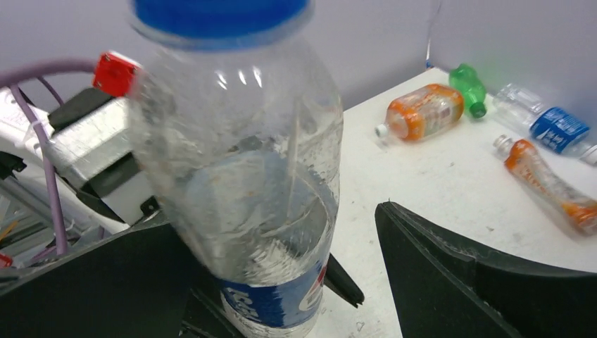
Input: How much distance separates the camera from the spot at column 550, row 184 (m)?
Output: 0.483
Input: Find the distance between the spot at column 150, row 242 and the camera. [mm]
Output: 91
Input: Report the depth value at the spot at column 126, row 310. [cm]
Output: 7.7
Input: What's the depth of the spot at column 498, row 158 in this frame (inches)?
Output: 23.6
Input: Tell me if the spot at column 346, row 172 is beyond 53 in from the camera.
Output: No
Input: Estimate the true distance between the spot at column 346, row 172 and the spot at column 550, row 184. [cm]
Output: 35.2
